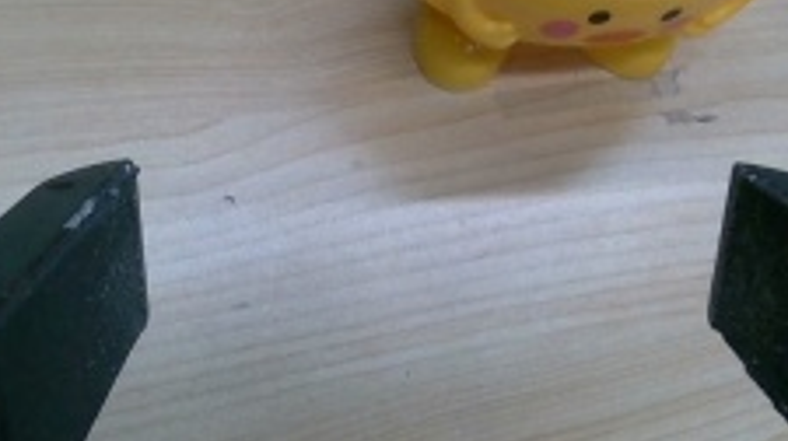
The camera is 0.191 metres above the table.
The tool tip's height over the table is 0.091 metres.
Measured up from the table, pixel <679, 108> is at 0.000 metres.
